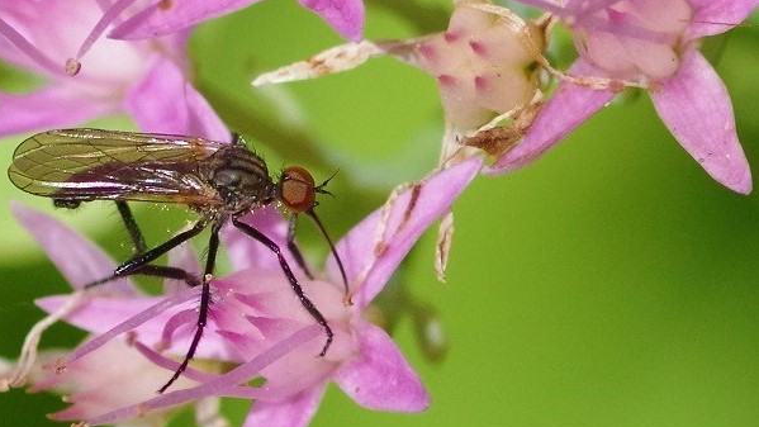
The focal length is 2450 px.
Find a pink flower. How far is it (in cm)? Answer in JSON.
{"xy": [280, 337], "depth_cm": 7.5}
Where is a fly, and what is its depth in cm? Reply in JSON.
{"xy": [174, 183], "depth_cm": 7.9}
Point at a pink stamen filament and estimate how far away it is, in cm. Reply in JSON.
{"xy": [210, 385], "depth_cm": 7.4}
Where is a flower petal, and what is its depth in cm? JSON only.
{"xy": [23, 115], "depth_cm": 7.9}
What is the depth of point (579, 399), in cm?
9.0
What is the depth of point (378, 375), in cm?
7.3
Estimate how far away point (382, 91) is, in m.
0.097
